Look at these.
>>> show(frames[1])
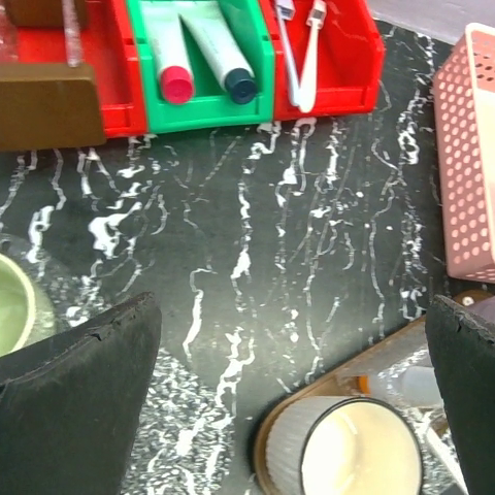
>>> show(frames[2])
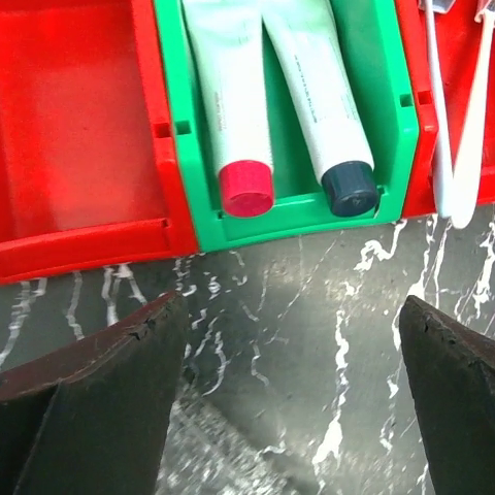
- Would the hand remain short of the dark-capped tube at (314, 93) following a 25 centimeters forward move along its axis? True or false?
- False
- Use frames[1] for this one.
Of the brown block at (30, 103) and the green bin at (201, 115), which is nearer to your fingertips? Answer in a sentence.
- Relative to the fingertips, the closer of the brown block at (30, 103) and the green bin at (201, 115) is the brown block.
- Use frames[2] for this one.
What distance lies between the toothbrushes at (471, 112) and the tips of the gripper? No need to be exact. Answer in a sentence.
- The gap from the gripper tips to the toothbrushes at (471, 112) is around 19 centimeters.
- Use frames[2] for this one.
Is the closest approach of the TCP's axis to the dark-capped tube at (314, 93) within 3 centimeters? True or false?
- True
